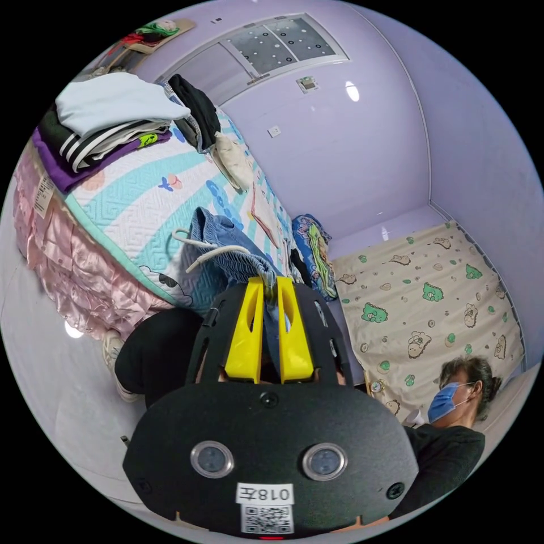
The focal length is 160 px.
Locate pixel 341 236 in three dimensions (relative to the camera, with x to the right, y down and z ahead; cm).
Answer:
(125.4, -76.1, 275.9)

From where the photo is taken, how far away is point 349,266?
2.234 m

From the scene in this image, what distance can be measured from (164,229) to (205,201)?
0.968 feet

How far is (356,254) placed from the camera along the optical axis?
229.0 cm

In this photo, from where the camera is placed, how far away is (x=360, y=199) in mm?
2189

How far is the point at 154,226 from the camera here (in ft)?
1.048

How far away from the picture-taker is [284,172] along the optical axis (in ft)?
6.313

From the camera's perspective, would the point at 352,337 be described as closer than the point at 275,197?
Yes

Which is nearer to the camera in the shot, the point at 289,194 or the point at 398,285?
the point at 398,285

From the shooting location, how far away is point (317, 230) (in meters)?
2.329

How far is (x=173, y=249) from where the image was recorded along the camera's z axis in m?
0.369

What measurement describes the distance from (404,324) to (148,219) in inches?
86.58

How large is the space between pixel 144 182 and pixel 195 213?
0.199 meters

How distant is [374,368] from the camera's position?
135.4 centimetres

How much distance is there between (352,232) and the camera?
2677 millimetres

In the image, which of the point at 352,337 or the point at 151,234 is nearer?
the point at 151,234

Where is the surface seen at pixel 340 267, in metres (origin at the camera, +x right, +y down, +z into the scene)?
(1.021, -0.149, 2.309)

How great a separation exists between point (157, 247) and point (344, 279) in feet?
7.314

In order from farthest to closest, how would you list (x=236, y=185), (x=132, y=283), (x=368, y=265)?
1. (x=368, y=265)
2. (x=236, y=185)
3. (x=132, y=283)

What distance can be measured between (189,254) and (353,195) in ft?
8.549

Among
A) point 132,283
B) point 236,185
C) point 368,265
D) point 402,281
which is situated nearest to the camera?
point 132,283

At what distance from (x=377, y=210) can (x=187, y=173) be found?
9.607 ft

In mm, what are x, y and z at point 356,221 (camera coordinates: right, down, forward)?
(1464, -993, 2503)
